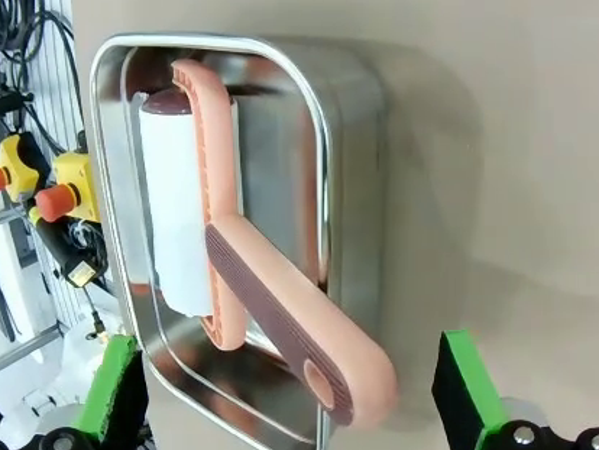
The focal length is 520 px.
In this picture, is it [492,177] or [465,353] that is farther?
[492,177]

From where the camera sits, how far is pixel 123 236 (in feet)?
0.810

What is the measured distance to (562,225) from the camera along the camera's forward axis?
16.4 cm

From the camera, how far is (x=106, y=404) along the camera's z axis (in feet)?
0.368

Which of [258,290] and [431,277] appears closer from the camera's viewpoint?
[258,290]

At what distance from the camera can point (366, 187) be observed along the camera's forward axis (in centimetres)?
18.5

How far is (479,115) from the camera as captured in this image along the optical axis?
17.0 centimetres

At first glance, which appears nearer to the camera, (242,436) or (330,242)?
(330,242)

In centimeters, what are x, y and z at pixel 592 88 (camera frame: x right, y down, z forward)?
(9.2, -4.2, 14.2)

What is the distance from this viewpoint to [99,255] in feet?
2.260

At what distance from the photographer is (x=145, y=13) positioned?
0.848 ft

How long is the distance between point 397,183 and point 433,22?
0.064 meters

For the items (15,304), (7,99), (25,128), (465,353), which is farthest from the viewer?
(15,304)

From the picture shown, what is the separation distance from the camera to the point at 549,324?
180mm

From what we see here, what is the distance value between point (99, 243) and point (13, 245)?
1.087 ft

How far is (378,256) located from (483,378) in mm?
100

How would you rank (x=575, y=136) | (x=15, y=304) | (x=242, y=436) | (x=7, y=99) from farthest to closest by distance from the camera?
(x=15, y=304) → (x=7, y=99) → (x=242, y=436) → (x=575, y=136)

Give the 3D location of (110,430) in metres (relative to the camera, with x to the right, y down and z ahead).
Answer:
(-0.043, 0.047, 0.108)

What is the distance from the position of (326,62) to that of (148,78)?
0.332ft

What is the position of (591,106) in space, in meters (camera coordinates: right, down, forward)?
(0.092, -0.037, 0.145)

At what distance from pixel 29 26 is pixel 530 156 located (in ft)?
2.274

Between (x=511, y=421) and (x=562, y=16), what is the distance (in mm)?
119

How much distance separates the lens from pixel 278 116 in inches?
8.73
